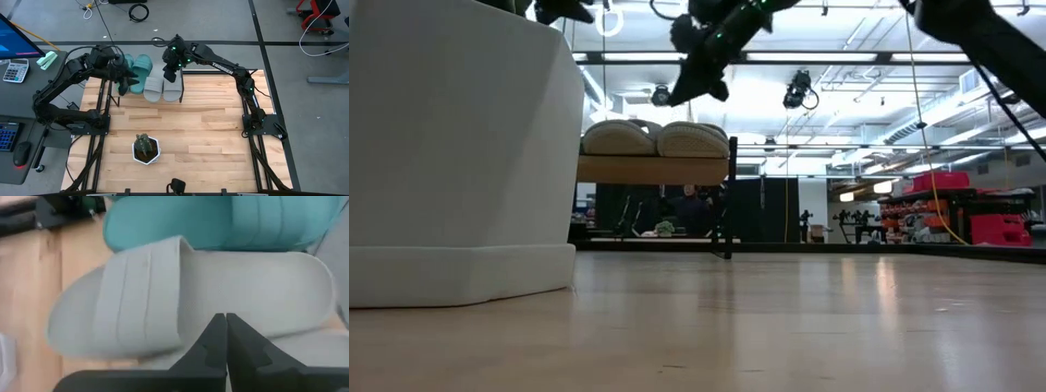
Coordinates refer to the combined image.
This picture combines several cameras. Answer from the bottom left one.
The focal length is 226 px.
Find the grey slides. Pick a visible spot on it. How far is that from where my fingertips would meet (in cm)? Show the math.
Where the fingertips would meet: pixel (227, 320), depth ≈ 10.9 cm
Grey slides: pixel (193, 301), depth ≈ 19.5 cm
Ahead = object depth − fingertip depth = 19.5 − 10.9 = 8.6 cm
Right of the fingertips ≈ -2.2 cm
Down from the fingertips ≈ -0.2 cm
Total distance = √(ahead² + right² + down²) = √(8.6² + (-2.2)² + (-0.2)²) = 8.9 cm
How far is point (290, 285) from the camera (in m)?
0.20
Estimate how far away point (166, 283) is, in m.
0.17
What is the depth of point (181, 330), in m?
0.17
